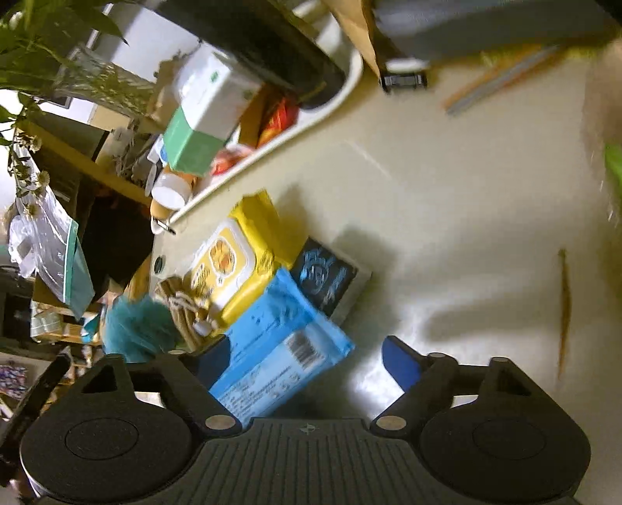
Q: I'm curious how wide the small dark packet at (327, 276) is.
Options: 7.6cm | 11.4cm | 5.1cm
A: 5.1cm
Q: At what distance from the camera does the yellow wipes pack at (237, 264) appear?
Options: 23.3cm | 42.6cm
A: 23.3cm
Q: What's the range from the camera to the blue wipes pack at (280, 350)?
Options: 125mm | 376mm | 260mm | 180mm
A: 180mm
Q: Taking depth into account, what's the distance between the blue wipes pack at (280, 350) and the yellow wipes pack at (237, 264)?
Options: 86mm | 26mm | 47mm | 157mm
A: 86mm
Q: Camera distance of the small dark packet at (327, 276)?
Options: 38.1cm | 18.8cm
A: 18.8cm
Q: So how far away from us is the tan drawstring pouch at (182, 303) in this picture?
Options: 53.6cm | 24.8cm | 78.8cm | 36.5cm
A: 24.8cm
